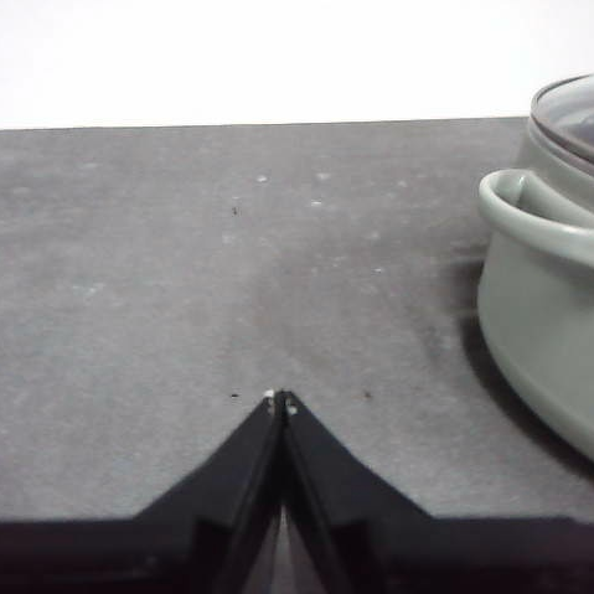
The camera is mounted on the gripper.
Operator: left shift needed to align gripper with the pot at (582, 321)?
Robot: no
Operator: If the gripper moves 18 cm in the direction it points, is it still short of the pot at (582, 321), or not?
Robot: no
